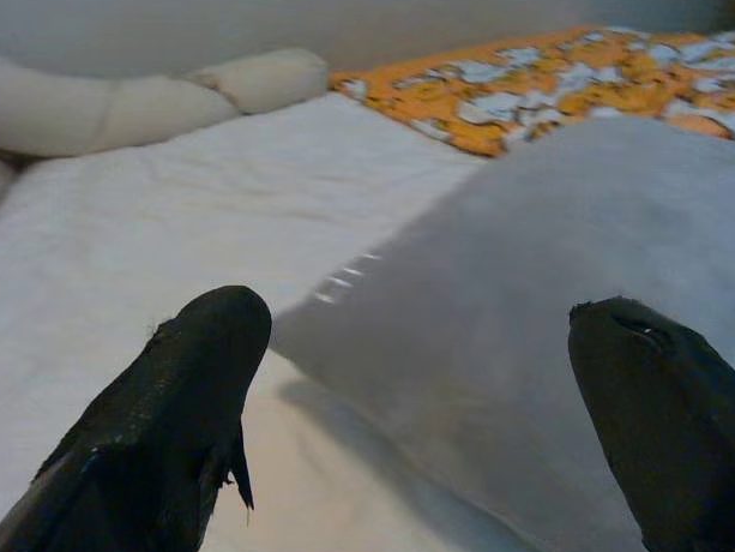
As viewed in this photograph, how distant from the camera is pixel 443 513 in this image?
0.970ft

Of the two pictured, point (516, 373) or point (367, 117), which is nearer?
point (516, 373)

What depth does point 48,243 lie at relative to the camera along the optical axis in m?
0.673

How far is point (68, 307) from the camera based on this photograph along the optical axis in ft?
1.749

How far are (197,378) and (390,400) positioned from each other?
0.193 m

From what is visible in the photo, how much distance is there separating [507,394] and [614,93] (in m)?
0.846

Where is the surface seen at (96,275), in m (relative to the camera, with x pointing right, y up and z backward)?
(-0.324, 0.000, -0.586)

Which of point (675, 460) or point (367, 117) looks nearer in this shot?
point (675, 460)

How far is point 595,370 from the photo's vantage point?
8.9 cm

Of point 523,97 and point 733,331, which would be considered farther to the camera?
point 523,97

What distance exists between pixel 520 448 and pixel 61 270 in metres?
0.598

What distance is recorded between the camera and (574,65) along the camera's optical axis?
1.053 meters

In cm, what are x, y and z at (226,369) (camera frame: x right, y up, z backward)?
(-2.3, -1.5, -8.0)

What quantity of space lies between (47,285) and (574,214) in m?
0.585

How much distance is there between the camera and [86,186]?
2.726 ft

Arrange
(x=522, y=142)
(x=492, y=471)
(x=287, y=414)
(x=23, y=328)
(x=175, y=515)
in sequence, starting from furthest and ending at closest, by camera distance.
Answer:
(x=522, y=142)
(x=23, y=328)
(x=287, y=414)
(x=492, y=471)
(x=175, y=515)

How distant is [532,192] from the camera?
11.84 inches

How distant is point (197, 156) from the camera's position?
89.1 centimetres

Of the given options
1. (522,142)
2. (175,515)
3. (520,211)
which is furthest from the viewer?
(522,142)

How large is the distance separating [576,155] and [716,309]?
14.0 cm

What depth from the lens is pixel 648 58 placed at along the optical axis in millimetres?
1030

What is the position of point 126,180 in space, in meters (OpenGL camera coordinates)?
(-0.409, 0.161, -0.833)

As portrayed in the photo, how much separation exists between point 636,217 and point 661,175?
0.059 meters
